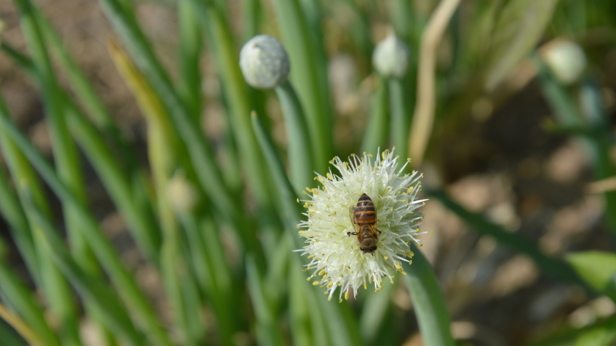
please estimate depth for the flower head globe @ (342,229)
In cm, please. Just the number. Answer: 17.4
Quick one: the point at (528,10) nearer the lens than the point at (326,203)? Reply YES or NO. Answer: NO
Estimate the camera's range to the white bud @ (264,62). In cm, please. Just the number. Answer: 18.1
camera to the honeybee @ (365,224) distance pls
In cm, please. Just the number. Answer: 16.2
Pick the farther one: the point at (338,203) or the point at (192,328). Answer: point at (192,328)
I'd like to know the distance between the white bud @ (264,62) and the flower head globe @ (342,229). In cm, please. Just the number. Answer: 4.6
